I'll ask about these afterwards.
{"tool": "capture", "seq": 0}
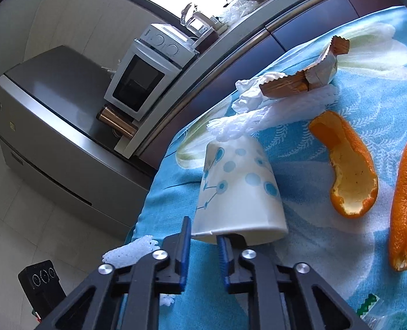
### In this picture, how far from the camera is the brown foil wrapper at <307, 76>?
about 0.084 m

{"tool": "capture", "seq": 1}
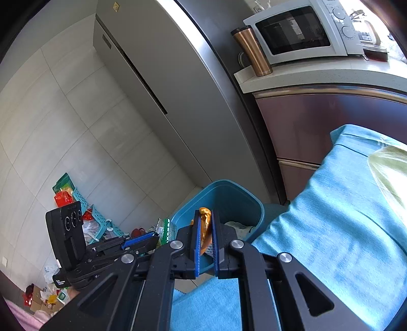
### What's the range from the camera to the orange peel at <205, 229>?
about 0.109 m

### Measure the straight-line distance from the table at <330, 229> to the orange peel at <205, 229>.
about 0.144 m

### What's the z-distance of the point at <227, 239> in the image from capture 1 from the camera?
about 0.085 m

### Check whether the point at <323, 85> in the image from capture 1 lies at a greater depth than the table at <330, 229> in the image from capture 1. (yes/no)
yes

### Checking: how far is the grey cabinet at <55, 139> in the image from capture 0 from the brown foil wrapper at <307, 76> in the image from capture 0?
about 0.908 m

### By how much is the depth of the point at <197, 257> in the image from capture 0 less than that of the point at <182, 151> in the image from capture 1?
0.986 m

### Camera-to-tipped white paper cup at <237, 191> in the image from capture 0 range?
about 0.104 m

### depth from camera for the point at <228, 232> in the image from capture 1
about 0.092 m

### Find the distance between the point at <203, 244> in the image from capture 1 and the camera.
about 0.109 m

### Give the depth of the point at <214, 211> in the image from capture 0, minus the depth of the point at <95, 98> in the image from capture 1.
-0.825 m

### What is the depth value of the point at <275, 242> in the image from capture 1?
about 0.157 m

